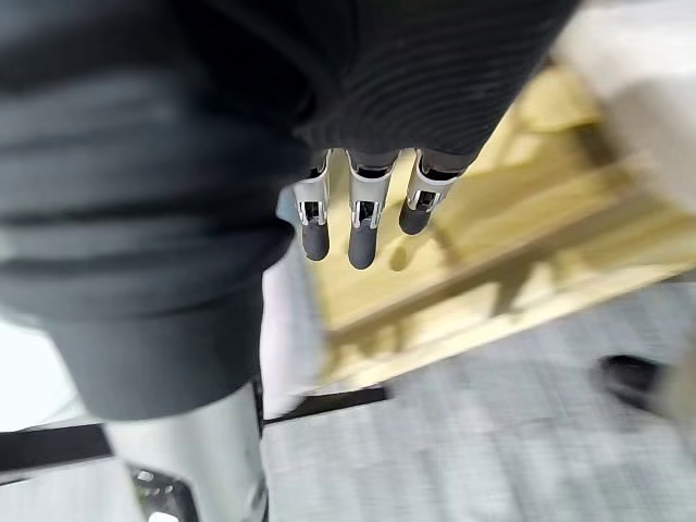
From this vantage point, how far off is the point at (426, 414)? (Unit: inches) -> 23.7 in.
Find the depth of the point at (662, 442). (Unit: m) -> 0.432 m.
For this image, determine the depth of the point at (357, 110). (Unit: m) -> 0.064 m.
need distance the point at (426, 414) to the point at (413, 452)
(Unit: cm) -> 7.3 cm.
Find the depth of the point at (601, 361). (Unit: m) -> 0.486 m.
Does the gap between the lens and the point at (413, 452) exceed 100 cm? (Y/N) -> N.
